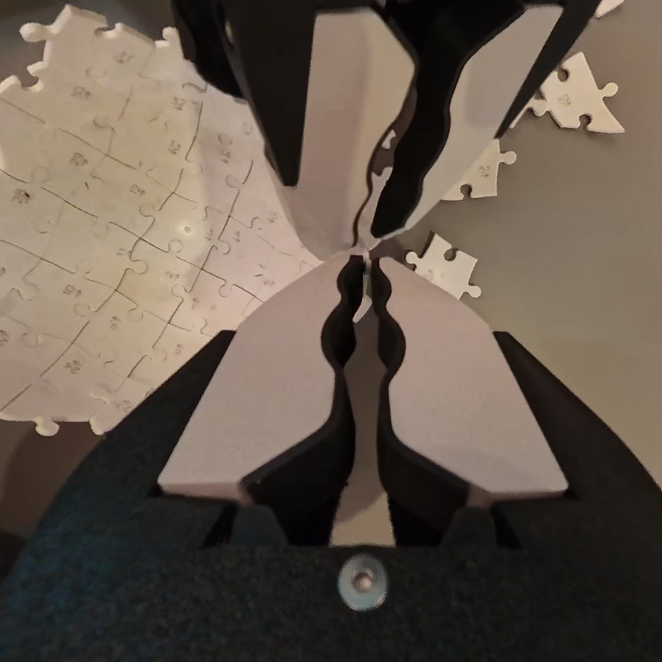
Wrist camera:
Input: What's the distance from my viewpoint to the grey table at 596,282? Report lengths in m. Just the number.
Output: 0.183
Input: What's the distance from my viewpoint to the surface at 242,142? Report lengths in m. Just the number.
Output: 0.167
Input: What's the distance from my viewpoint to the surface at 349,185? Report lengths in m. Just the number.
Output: 0.110
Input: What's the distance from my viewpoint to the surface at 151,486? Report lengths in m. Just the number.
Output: 0.068
